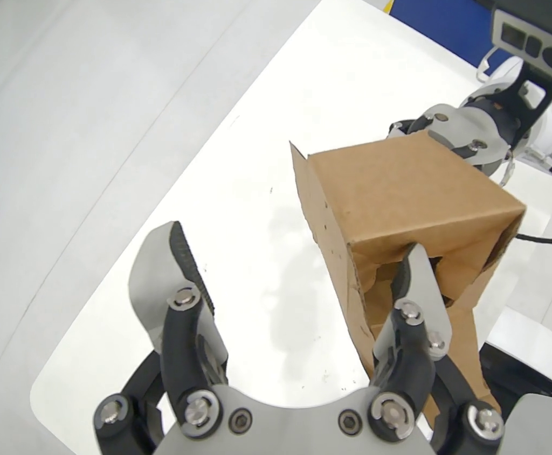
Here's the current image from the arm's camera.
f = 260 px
Question: Compare the depth of the spot at (458, 92) and the spot at (87, 140); which is closer to the camera?
Answer: spot at (458, 92)

Question: The spot at (458, 92) from the spot at (291, 25), distance? Report lengths in feet.
Answer: 3.9

Question: Which would the camera see as farther away: the spot at (118, 174) or the spot at (386, 238)?
Answer: spot at (118, 174)

